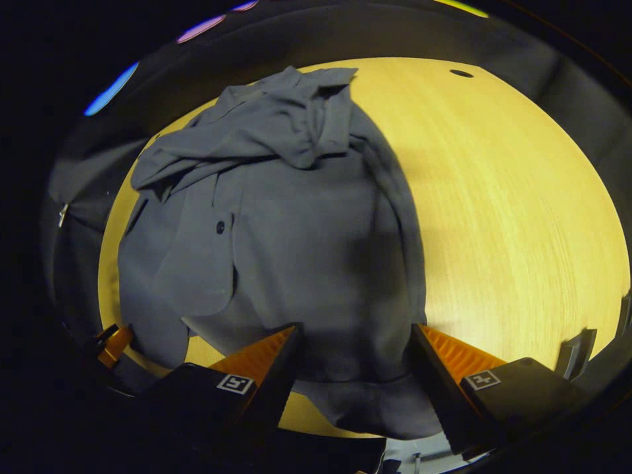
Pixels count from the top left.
which is deeper the spot at pixel (451, 380) or the spot at pixel (266, 146)
Answer in a sentence.
It's the spot at pixel (266, 146).

which is deeper the spot at pixel (203, 191) or the spot at pixel (284, 272)
Answer in a sentence.
It's the spot at pixel (203, 191).

which is deeper the spot at pixel (478, 214) or the spot at pixel (459, 155)
Answer in a sentence.
It's the spot at pixel (459, 155).

Tell me how far it is between the spot at pixel (459, 155) and the spot at pixel (188, 245). Measure in cm. Answer in a sentence.
I'd say 31.9 cm.

what is distance of the spot at pixel (188, 245) to the camera
Measure in cm. Tell me briefly.
Around 21.6 cm.

Between the spot at pixel (478, 214) and the spot at pixel (266, 146), how far is it in cm? Tell me briefly.
Around 21.7 cm.

